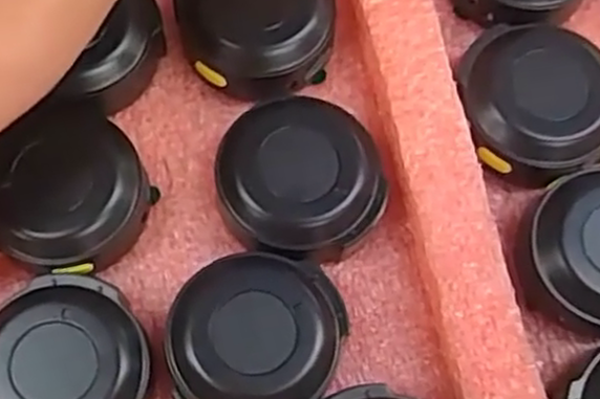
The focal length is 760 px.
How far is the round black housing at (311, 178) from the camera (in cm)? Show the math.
Endpoints: (214, 180), (387, 180)
Actual size ≈ 3.2 cm
Apparent size = 387 − 214 = 173 px
Depth = focal length × actual size / apparent size = 760 × 3.2 / 173 = 14.1 cm
